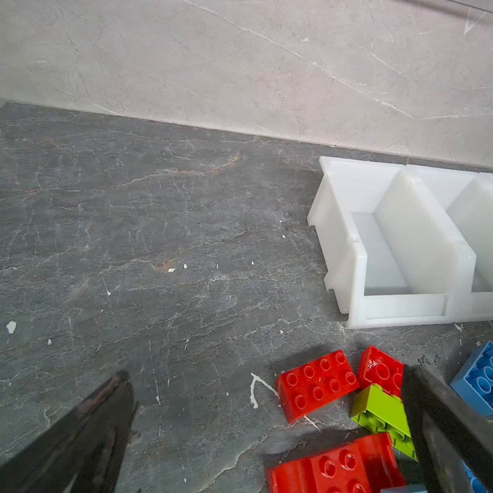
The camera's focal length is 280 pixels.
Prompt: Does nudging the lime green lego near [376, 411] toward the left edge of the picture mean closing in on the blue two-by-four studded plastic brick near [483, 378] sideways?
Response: No

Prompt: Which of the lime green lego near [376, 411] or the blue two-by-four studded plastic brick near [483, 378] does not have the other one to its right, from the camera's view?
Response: The blue two-by-four studded plastic brick

